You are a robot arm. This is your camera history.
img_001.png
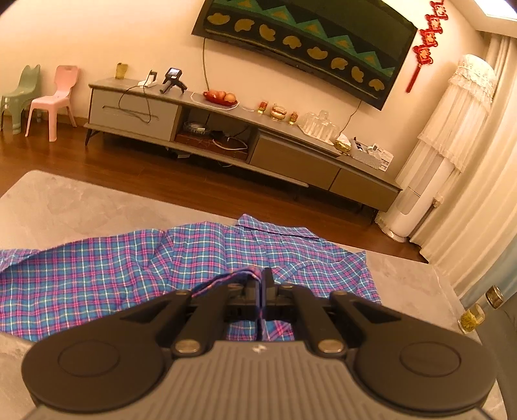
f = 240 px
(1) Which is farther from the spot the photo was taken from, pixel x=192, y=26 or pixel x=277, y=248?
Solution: Pixel x=192, y=26
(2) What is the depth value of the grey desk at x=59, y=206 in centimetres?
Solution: 33.4 cm
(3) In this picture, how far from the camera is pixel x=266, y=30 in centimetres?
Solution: 118.5 cm
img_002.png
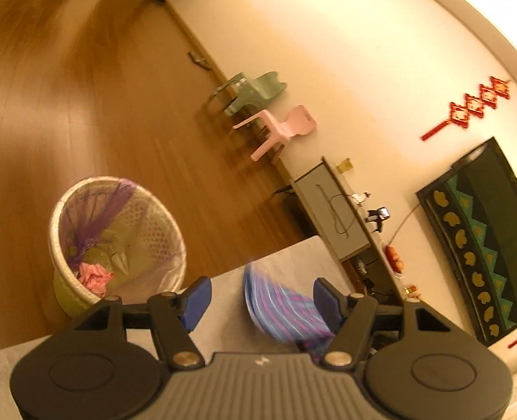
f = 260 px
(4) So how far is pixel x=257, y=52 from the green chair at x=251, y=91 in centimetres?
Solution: 64.2 cm
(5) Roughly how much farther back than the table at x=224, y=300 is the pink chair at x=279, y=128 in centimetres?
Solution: 159.4 cm
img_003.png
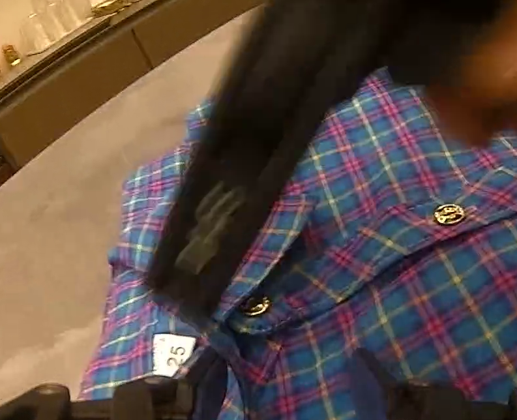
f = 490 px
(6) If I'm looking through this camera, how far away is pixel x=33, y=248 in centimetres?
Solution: 35.9 cm
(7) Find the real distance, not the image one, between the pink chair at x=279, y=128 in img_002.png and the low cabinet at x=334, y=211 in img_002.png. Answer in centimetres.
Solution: 74.8 cm
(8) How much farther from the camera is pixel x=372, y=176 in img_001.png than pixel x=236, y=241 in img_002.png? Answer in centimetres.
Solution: 23.5 cm
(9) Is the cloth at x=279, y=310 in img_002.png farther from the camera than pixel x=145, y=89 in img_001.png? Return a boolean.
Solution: False
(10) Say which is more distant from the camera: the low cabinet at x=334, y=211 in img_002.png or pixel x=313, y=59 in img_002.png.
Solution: Pixel x=313, y=59 in img_002.png
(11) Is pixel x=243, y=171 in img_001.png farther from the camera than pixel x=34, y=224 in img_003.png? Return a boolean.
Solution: True
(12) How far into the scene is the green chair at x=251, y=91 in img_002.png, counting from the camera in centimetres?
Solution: 213.2 cm
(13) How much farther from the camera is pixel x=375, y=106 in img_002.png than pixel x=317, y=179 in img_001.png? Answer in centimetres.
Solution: 25.1 cm
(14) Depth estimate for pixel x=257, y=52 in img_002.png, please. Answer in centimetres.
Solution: 235.6 cm
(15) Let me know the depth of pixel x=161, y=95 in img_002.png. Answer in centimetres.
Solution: 157.2 cm
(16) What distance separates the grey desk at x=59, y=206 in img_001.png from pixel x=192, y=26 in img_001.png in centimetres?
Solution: 150.1 cm
